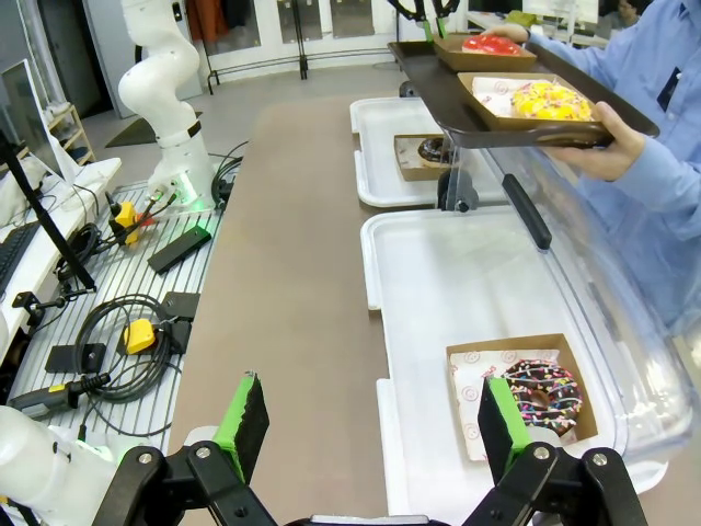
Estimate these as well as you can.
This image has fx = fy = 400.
From the lens, pixel (318, 311) is about 50.9 cm away.
The depth of pixel (400, 316) exceeds that of pixel (645, 161) by 16.4 cm.
Pixel (294, 282) sits 54.9 cm from the camera.
Between pixel (412, 430) and pixel (47, 66), the object deeper in the scene is pixel (47, 66).
